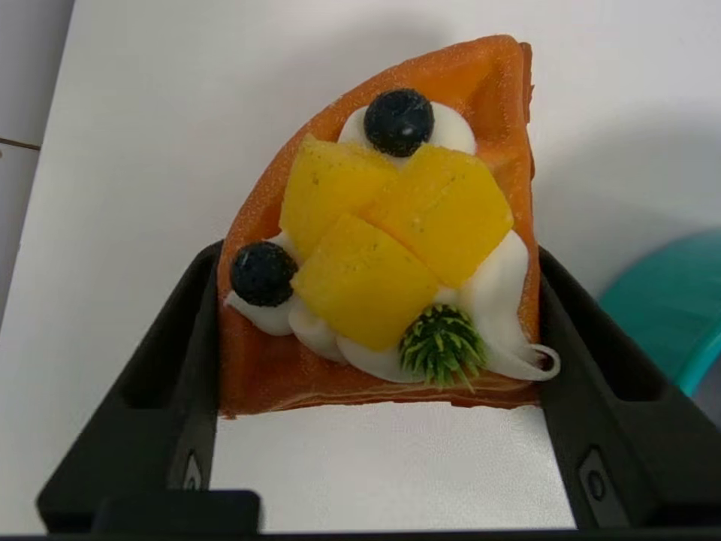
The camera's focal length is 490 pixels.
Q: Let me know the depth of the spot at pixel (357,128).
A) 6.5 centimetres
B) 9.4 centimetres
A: B) 9.4 centimetres
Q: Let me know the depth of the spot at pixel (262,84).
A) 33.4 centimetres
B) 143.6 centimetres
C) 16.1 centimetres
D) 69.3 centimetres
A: C) 16.1 centimetres
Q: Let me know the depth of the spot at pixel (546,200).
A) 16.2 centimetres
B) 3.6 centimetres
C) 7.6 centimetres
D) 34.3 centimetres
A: A) 16.2 centimetres
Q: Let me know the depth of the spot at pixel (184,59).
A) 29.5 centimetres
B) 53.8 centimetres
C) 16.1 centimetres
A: C) 16.1 centimetres
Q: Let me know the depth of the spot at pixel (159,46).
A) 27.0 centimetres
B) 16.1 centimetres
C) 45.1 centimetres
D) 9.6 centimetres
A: B) 16.1 centimetres
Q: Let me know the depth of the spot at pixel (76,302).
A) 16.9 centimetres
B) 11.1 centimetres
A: A) 16.9 centimetres
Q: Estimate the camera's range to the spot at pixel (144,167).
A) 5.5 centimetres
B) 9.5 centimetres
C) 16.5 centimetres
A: C) 16.5 centimetres
